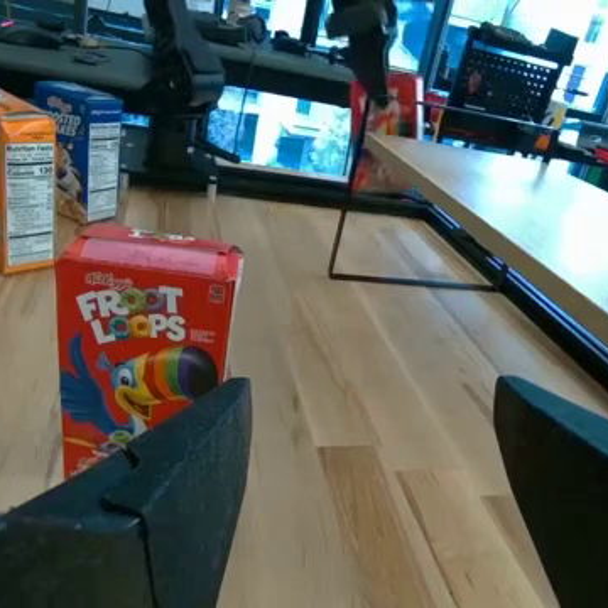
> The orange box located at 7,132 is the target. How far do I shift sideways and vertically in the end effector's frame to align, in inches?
left 9.3 in, up 1.4 in
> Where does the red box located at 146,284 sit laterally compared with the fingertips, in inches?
left 3.4 in
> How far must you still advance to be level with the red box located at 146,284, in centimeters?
~12.0 cm
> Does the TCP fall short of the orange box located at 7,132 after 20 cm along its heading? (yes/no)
yes
